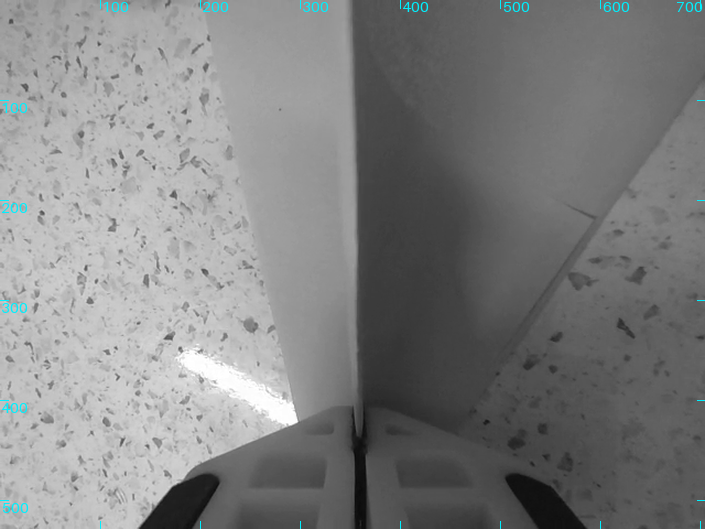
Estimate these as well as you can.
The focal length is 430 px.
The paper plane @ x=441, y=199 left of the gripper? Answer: no
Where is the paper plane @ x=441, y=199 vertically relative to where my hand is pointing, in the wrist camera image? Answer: up 4.6 centimeters
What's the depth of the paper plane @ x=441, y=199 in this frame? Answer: about 8.7 centimeters
